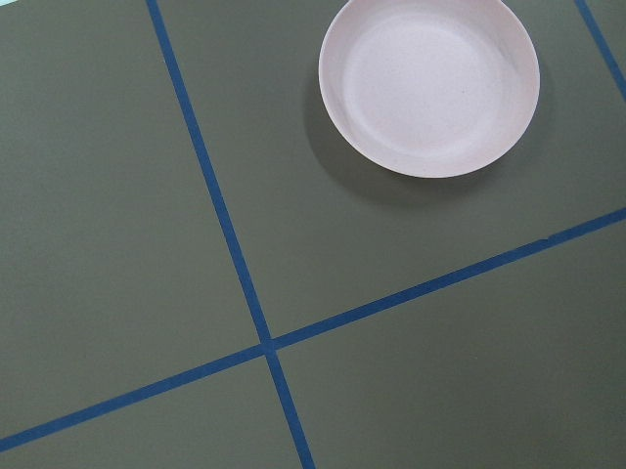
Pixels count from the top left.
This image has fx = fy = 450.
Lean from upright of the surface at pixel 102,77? Approximately 90 degrees
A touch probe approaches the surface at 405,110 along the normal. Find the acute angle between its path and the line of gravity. Approximately 1 degree
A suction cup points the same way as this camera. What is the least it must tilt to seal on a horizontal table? Approximately 9 degrees
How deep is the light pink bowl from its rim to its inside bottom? Approximately 0.019 m
